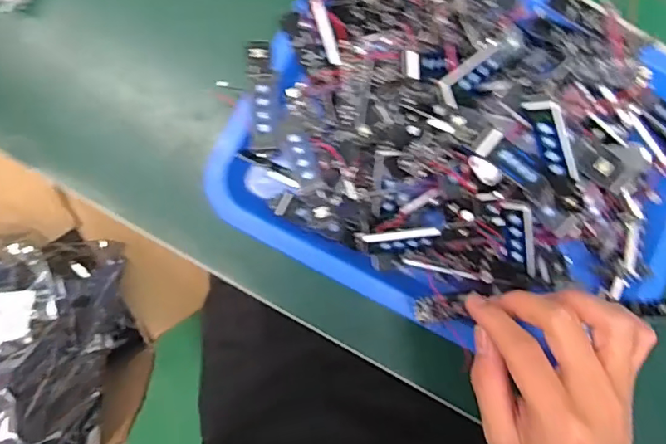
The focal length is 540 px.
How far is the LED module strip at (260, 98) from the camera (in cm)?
37.3
